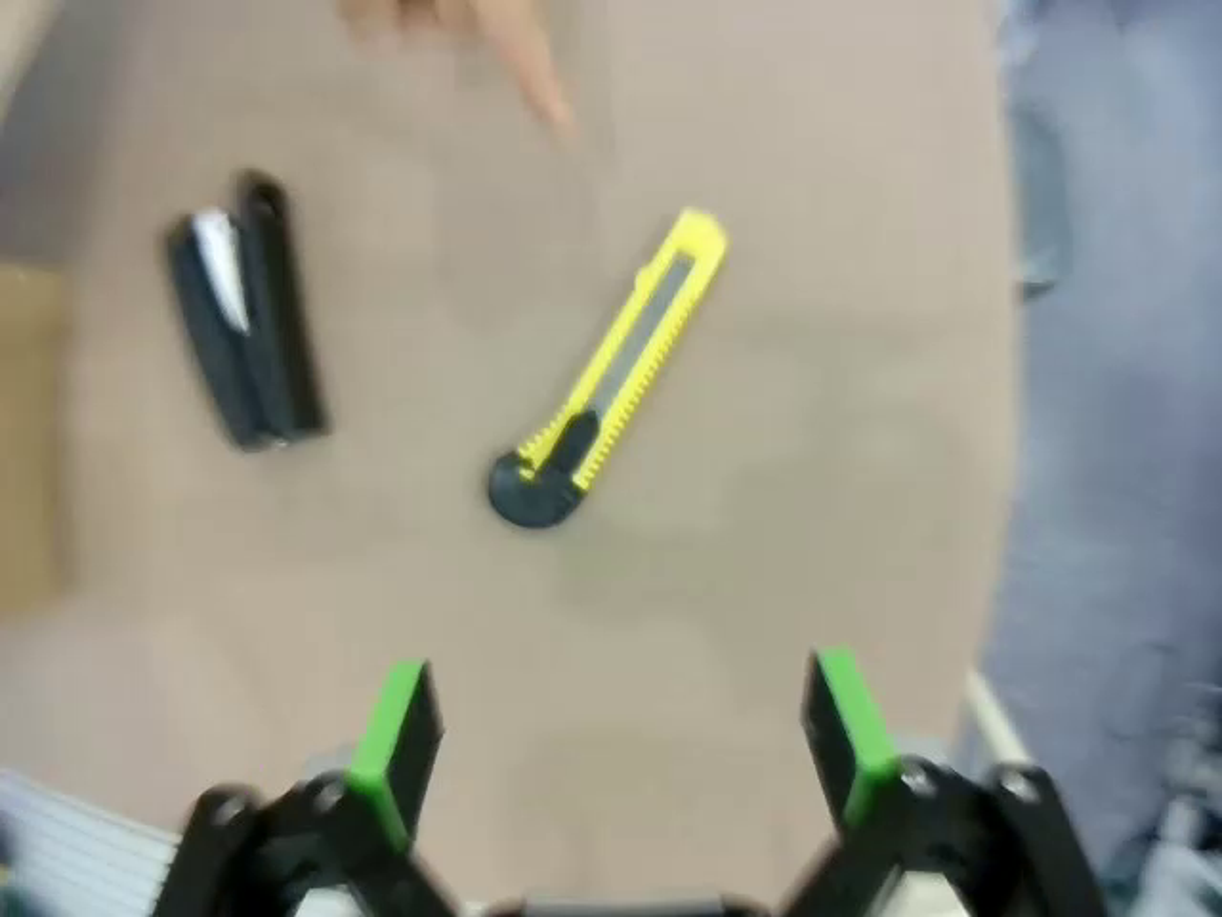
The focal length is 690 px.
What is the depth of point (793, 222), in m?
0.274
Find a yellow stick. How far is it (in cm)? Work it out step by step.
Position in the image: (611, 373)
Edges: (508, 521), (725, 232)
Size in the image = sqrt((725 - 508)**2 + (521 - 232)**2) = 361 px
Physical size ~ 14.7 cm
Distance from the camera = focal length * physical size / size in the image = 690 * 14.7 / 361 = 28.1 cm
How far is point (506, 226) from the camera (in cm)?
27.6
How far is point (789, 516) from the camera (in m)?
0.287
